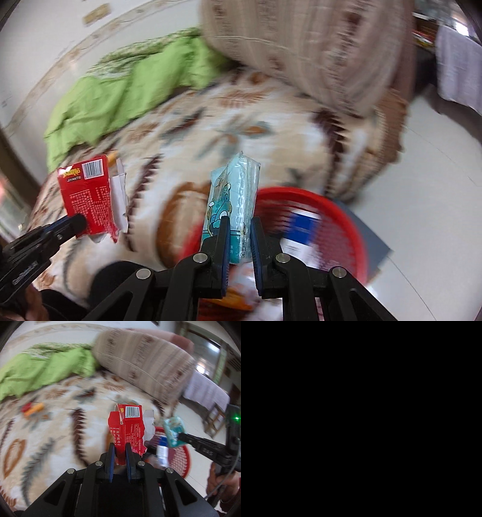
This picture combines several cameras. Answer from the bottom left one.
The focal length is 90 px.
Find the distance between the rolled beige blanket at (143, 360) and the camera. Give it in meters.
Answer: 0.419 meters.
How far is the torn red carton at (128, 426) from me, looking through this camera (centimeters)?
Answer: 13.0 centimeters.
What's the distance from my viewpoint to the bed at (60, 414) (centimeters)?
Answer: 29.6 centimeters.
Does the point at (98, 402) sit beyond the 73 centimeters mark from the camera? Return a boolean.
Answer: False
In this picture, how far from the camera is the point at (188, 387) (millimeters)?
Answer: 1293 millimeters.
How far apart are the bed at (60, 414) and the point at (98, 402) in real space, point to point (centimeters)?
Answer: 16.5 centimeters.
